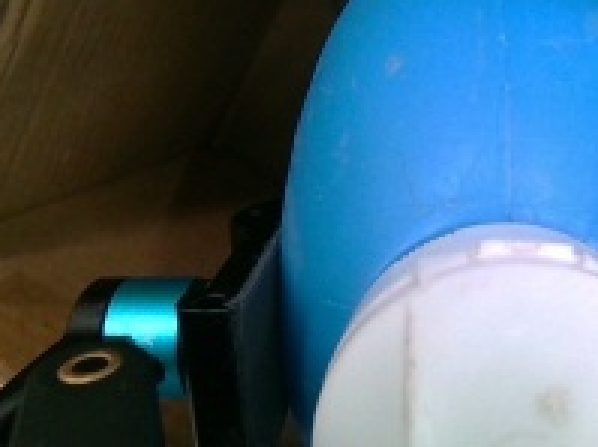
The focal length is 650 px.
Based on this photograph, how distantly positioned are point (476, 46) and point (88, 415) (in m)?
0.06

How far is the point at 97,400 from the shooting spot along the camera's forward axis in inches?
2.70

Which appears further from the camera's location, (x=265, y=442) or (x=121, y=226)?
(x=121, y=226)

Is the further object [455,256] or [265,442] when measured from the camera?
[265,442]

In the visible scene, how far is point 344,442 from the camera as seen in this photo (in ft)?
0.20

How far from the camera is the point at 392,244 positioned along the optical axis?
7.5 cm

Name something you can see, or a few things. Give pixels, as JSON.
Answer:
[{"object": "white rounded cap", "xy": [491, 244]}]

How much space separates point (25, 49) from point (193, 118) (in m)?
0.10

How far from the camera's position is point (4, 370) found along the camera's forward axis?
0.10 m

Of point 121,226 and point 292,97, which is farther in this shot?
point 292,97

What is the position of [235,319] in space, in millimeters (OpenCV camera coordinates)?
(-7, 11, 77)

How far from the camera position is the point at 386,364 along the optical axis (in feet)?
0.19

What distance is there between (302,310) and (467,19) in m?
0.04

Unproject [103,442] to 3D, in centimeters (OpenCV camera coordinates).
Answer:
(-1.7, 2.0, 6.3)

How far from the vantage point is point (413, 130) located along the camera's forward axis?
78 mm

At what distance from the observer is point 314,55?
0.23m

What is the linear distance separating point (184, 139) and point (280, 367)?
0.14 m

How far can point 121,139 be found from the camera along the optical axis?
165 millimetres
